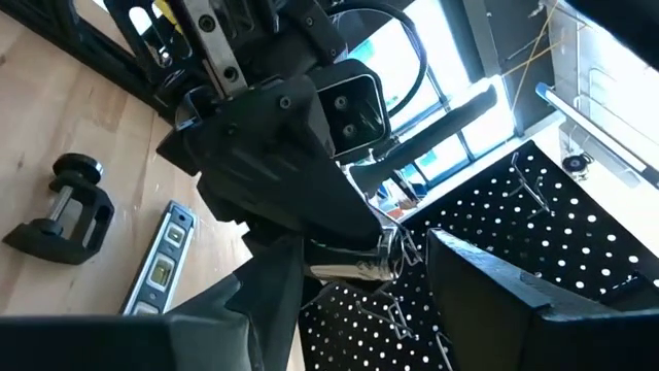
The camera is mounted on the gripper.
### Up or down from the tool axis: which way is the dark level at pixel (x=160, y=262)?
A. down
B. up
A

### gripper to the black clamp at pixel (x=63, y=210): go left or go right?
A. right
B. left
B

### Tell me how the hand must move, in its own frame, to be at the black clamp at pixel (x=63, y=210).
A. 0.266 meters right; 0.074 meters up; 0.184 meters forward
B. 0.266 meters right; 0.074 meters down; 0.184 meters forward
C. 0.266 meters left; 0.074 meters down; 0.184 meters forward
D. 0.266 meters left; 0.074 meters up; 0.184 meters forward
C

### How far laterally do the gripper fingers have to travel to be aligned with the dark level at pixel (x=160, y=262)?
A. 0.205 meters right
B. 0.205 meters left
B

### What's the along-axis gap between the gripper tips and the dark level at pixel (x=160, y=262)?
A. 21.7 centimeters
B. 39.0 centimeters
A

